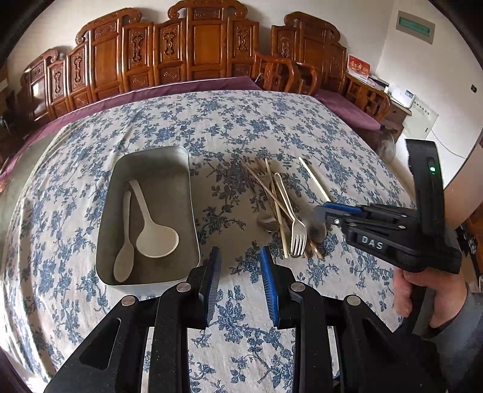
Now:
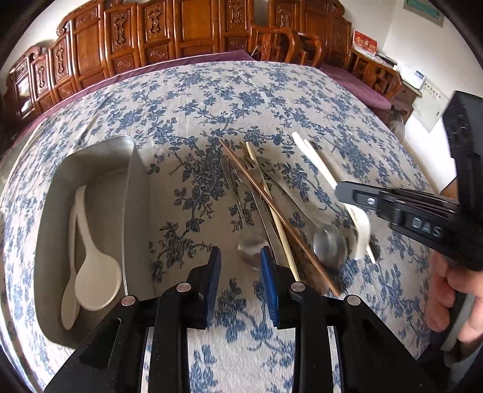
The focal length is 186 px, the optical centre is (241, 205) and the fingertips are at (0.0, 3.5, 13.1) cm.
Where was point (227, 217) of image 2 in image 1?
[249, 204]
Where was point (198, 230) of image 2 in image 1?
[230, 211]
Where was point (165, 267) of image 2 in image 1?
[208, 233]
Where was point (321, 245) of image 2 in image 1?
[309, 223]
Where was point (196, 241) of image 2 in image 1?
[229, 218]
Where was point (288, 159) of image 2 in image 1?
[287, 170]
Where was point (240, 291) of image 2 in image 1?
[259, 248]
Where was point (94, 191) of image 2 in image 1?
[145, 183]
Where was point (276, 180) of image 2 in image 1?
[278, 183]
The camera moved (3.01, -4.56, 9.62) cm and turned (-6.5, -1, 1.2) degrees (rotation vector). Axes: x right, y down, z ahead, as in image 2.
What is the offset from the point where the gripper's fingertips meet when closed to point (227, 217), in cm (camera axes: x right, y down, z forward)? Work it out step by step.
Same point in image 1: (249, 204)
Lens distortion: small
Corrected for the turn = (249, 204) rotated by (6.5, 1, -1.2) degrees = (252, 183)
Disparity in y = 183 - 217 = -34 px
Pixels from centre = 183 - 205 = -22 px
Depth = (focal length × move down - pixels from centre × move ahead) / disparity = (186 × (-4.56) - (-22) × 9.62) / (-34) = (-848.16 - (-211.64)) / (-34) = -636.52 / (-34) = 18.7 cm
Right of the camera = (x - centre x) × depth / focal length = (227 - 241) × 18.7 / 186 = -1.4 cm
Down from the camera = (y - centre y) × depth / focal length = (217 - 205) × 18.7 / 186 = 1.2 cm
From the fingertips = (right, down, depth) - fingertips = (-1.4, 1.2, 18.7) - (0.0, 3.5, 13.1) = (-1.4, -2.3, 5.6) cm
Is that point where the fingertips would close? no
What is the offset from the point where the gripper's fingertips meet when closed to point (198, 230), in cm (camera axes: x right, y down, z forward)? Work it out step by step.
Same point in image 1: (230, 211)
Lens distortion: small
Corrected for the turn = (230, 211) rotated by (6.5, 1, -1.2) degrees = (233, 190)
Disparity in y = 190 - 230 = -40 px
Pixels from centre = 190 - 205 = -15 px
Depth = (focal length × move down - pixels from centre × move ahead) / disparity = (186 × (-4.56) - (-15) × 9.62) / (-40) = (-848.16 - (-144.3)) / (-40) = -703.86 / (-40) = 17.6 cm
Right of the camera = (x - centre x) × depth / focal length = (198 - 241) × 17.6 / 186 = -4.1 cm
Down from the camera = (y - centre y) × depth / focal length = (230 - 205) × 17.6 / 186 = 2.4 cm
From the fingertips = (right, down, depth) - fingertips = (-4.1, 2.4, 17.6) - (0.0, 3.5, 13.1) = (-4.1, -1.1, 4.5) cm
Is that point where the fingertips would close? no
